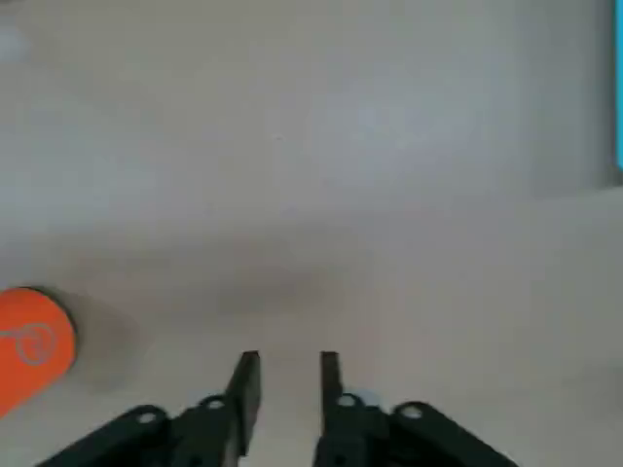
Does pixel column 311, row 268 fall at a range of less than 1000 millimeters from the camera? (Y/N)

Y

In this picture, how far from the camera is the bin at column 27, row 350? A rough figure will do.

It's about 56 centimeters away.

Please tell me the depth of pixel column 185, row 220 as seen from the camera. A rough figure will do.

Somewhere near 62 centimeters.

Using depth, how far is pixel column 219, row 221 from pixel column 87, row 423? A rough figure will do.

I get 47 centimeters.

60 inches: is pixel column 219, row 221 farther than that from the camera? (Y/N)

N

